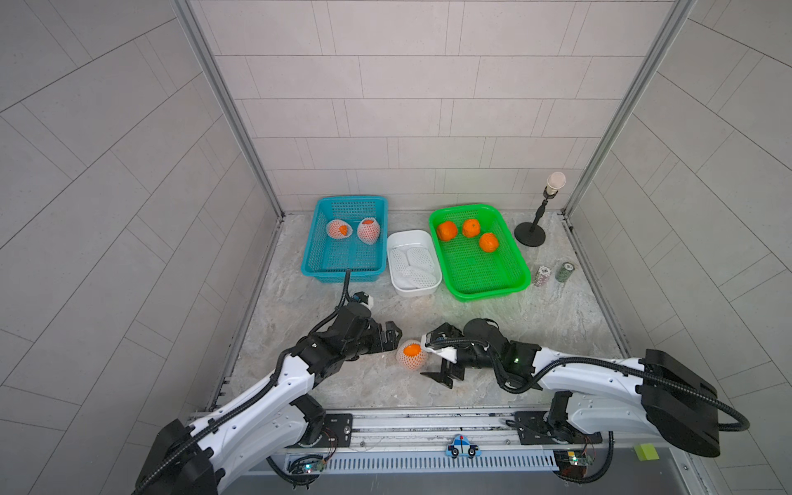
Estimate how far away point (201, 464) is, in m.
0.386
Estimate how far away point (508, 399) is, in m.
0.792
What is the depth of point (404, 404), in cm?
78.2
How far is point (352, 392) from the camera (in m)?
0.799
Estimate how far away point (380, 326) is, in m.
0.711
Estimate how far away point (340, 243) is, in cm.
111.5
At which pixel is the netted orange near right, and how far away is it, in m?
(447, 230), 1.081 m
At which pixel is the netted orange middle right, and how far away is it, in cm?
(471, 227), 109.6 cm
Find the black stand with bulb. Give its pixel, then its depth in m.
(532, 234), 1.134 m
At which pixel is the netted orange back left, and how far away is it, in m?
(339, 226), 1.076 m
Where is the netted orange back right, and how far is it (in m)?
(368, 229), 1.065 m
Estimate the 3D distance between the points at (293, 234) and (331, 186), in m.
0.231
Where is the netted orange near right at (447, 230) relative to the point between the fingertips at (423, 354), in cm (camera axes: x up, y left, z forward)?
31.7, -9.8, 31.5
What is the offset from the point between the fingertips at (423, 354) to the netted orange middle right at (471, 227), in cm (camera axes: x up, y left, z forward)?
32.8, -18.6, 33.0
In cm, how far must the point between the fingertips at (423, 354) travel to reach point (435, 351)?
11.1
